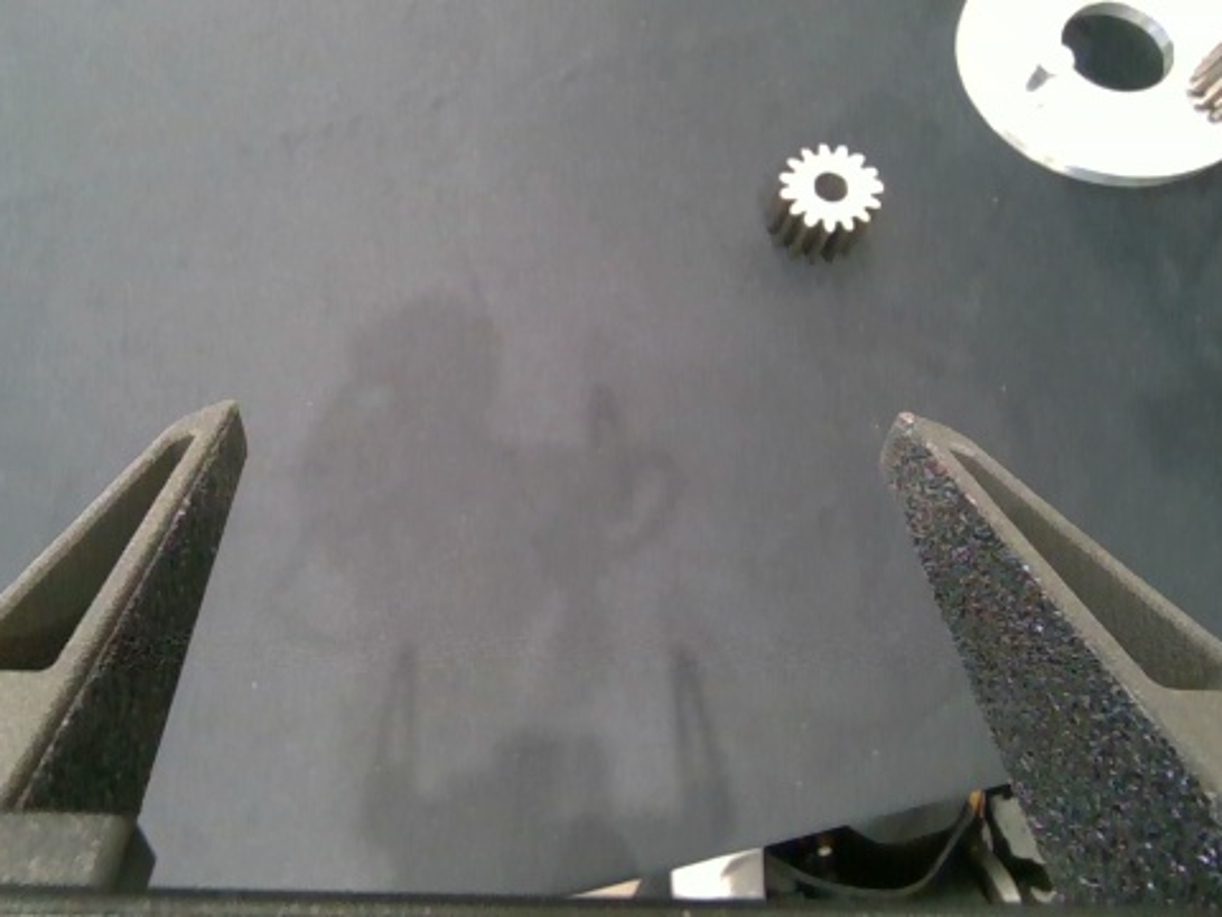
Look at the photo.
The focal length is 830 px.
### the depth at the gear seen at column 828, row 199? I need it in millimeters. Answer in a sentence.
Relative to the camera, the gear seen at column 828, row 199 sits at a depth of 358 mm.

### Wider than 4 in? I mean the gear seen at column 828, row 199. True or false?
False

